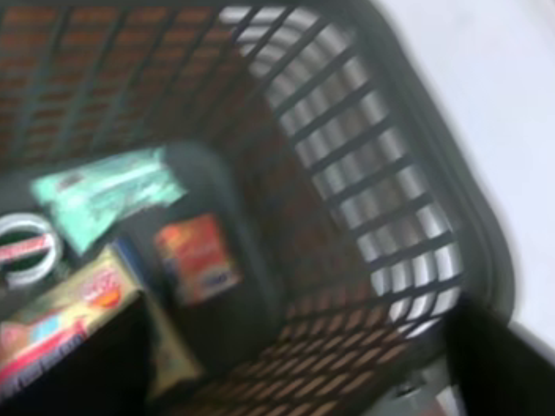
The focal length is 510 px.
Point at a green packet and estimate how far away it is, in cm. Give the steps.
Pixel: (93, 194)
Edges: (54, 219), (163, 158)
Size in pixels = √((163 - 54)² + (219 - 158)²) = 125 px
True size ≈ 11.8 cm
Depth = focal length × true size / size in pixels = 510 × 11.8 / 125 = 48.1 cm
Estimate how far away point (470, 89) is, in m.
0.533
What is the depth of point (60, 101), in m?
0.375
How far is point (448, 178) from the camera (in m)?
0.411
